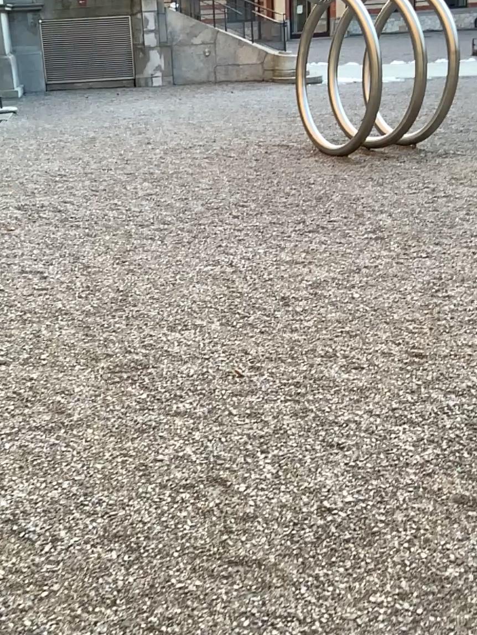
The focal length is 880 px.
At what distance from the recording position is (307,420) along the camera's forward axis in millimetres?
3688

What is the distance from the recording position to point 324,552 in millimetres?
2778

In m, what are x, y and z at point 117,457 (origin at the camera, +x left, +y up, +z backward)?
(0.47, -0.54, -3.40)

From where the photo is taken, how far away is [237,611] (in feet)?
8.27

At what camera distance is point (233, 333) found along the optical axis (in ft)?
15.4

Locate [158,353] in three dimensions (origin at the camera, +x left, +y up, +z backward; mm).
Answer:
(402, -186, -4429)

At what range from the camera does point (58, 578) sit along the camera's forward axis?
2675mm

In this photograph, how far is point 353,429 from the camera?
11.8 feet

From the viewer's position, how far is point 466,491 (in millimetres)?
3117

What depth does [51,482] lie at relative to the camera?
10.6 ft

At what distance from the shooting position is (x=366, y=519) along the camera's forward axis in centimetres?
295

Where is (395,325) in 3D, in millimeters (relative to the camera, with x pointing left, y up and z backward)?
(-835, -42, -4722)
